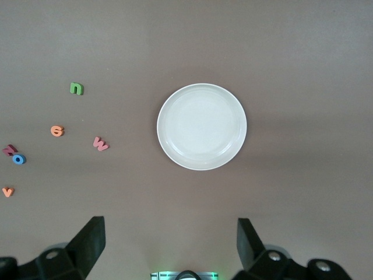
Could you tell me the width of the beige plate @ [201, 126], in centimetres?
Something like 20.1 cm.

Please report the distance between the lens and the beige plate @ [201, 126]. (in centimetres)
Maybe 51.9 cm.

